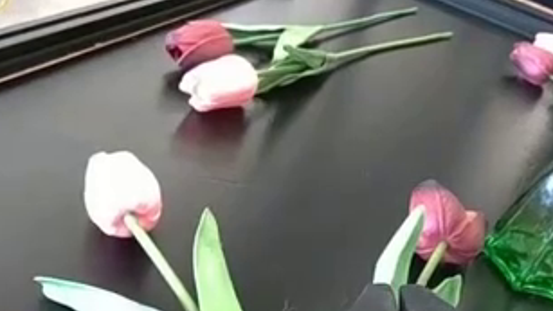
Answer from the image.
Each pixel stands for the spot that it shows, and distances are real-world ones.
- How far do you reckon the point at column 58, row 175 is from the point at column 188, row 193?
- The 3D distance between the point at column 58, row 175 and the point at column 188, row 193 comes to 2.5 in.
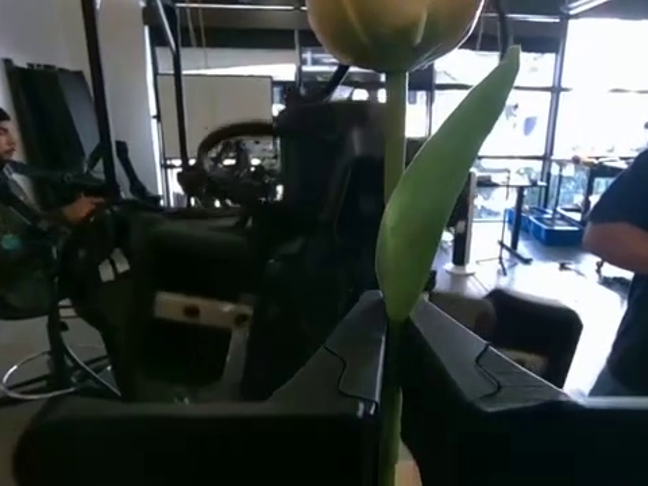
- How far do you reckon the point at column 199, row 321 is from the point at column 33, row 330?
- The 3D distance between the point at column 199, row 321 and the point at column 33, row 330 comes to 124.8 in.
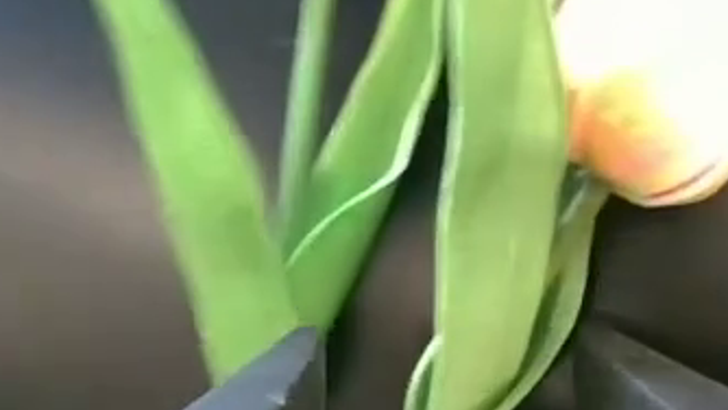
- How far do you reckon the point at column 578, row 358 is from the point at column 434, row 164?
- The 3D distance between the point at column 578, row 358 and the point at column 434, row 164 comes to 1.8 in.
